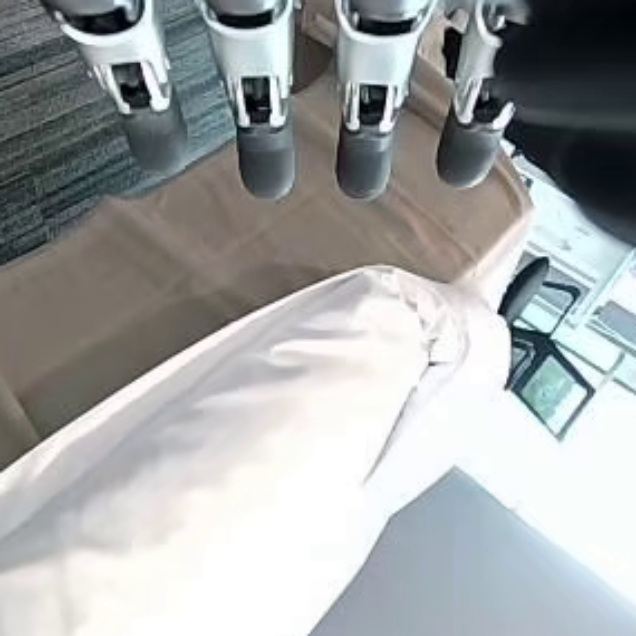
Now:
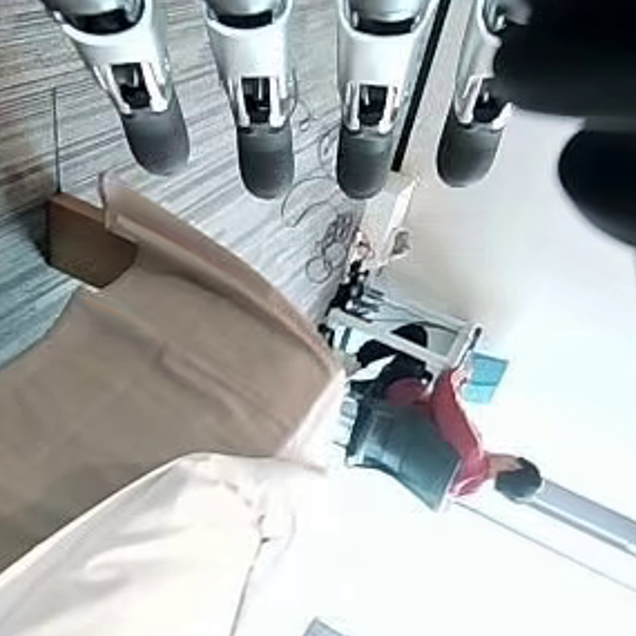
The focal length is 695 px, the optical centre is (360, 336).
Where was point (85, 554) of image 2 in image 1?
[271, 340]
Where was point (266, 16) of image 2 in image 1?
on the gripper
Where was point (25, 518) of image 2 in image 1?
[217, 301]
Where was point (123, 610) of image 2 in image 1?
[302, 394]
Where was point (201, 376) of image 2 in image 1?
[385, 192]
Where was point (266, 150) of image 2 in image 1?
on the gripper
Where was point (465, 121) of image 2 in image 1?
on the gripper
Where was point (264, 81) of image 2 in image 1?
on the gripper
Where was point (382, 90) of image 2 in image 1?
on the gripper
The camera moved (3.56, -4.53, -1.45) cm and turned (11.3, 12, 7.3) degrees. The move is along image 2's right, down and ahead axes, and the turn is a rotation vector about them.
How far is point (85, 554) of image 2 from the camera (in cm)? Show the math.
In image 1: (271, 340)
Lens distortion: small
Without the rotation = (271, 340) rotated by (-11.3, -12, -7.3) degrees = (123, 505)
Disparity in y = 505 - 554 = -49 px
Pixels from centre = 505 - 336 = 169 px
Depth = (focal length × move down - pixels from centre × move ahead) / disparity = (695 × (-4.53) - 169 × (-1.45)) / (-49) = (-3148.35 - (-245.05)) / (-49) = -2903.3 / (-49) = 59.3 cm
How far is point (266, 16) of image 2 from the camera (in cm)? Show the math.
In image 1: it moves with the camera, so can't triangulate
Depth ≈ 12.6 cm
